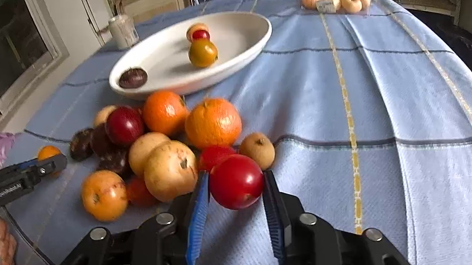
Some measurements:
In the real world, how wide is the red tomato at (x=237, y=180)? [centimeters] Leave out the unit.
3.0

Which is closer to where the photo was taken from, the plate or the red tomato at (x=237, y=180)?
red tomato

How far away does the small brown round fruit at (x=257, y=146) sit from the point where this was shot? [centimeters] Leave out the unit.
15.5

How far are the red tomato at (x=237, y=180) and the plate at (x=239, y=35) from each other? [centimeters] Leave out the unit.
29.4

